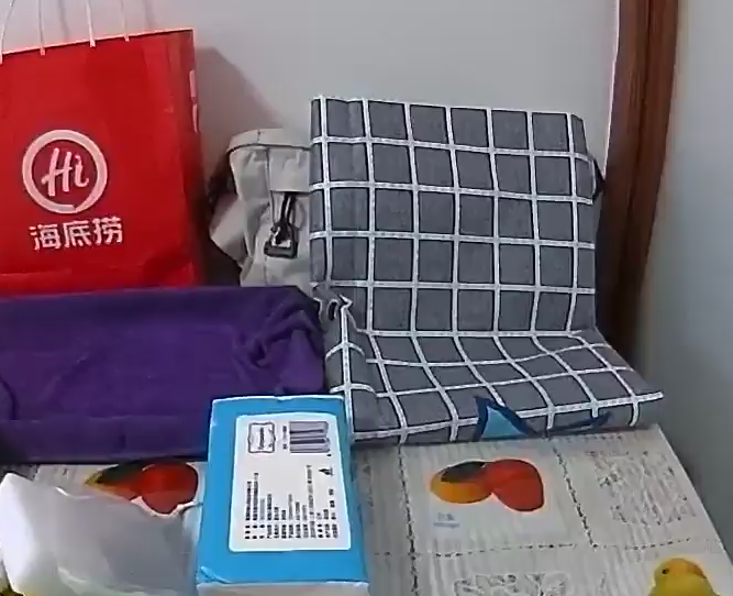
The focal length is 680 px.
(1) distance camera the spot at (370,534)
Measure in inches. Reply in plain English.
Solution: About 16.3 in.
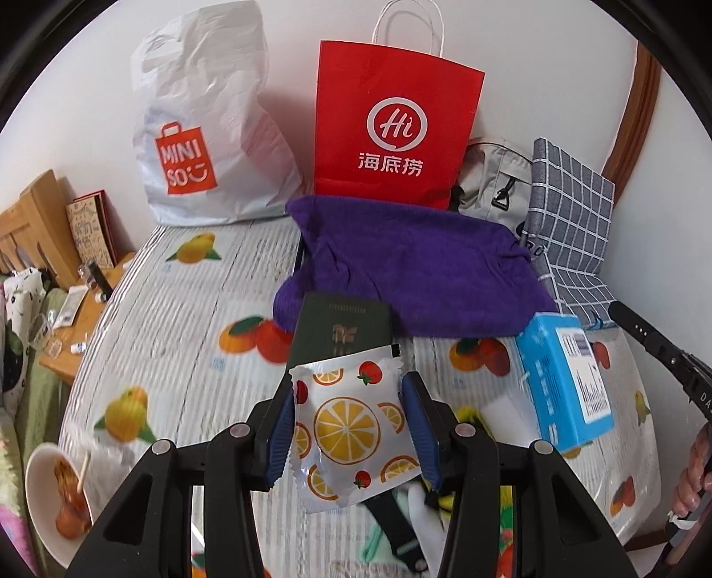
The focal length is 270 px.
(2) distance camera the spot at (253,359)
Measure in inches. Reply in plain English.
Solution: About 10.0 in.
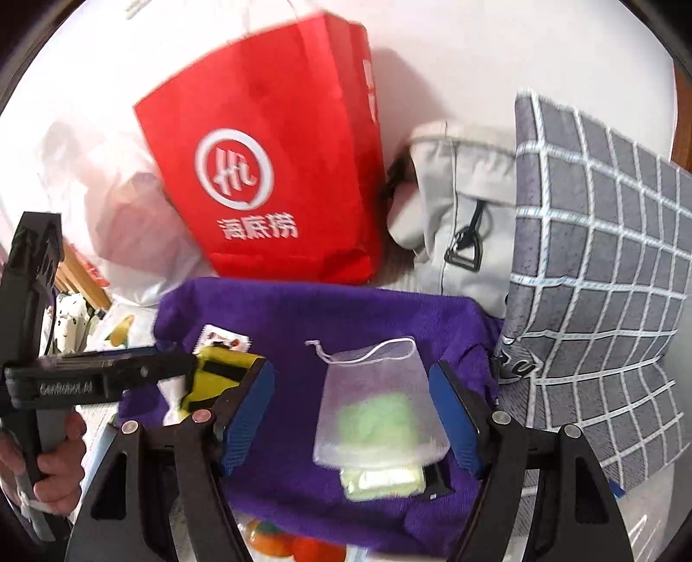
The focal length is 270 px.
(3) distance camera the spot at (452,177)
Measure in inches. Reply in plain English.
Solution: About 7.6 in.
